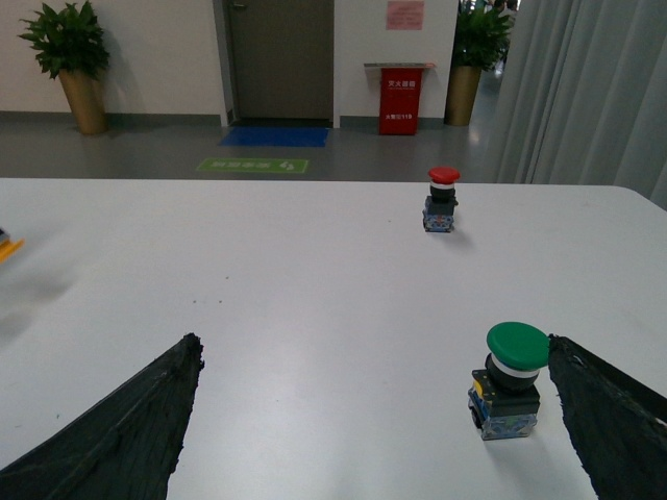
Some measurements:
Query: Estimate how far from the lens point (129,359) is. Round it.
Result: 33 cm.
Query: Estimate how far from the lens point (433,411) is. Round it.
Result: 29 cm.
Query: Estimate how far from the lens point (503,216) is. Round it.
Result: 56 cm.
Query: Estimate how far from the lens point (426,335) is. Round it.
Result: 36 cm.
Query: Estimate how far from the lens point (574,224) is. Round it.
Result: 54 cm.
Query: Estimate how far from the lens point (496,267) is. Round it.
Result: 45 cm.
